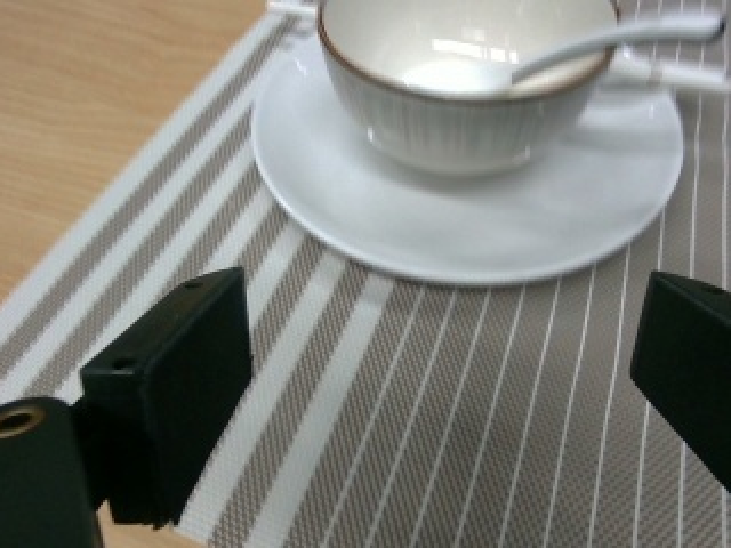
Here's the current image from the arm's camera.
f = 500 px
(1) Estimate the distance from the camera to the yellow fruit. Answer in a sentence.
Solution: No yellow fruit in view, so I can't say.
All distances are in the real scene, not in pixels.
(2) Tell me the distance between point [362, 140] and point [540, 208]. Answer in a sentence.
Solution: The actual distance between point [362, 140] and point [540, 208] is close to 92 mm.
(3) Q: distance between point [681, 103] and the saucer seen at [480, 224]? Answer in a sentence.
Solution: In the real scene, point [681, 103] and the saucer seen at [480, 224] are separated by 143 mm, point to point.
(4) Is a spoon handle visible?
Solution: Yep
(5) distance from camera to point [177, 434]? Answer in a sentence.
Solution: The camera depth at point [177, 434] is 71 mm.
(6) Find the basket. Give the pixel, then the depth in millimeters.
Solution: I don't see any basket in this image.
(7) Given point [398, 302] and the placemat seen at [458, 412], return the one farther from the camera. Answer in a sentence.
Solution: When point [398, 302] and the placemat seen at [458, 412] are compared by camera distance, the farther is point [398, 302].
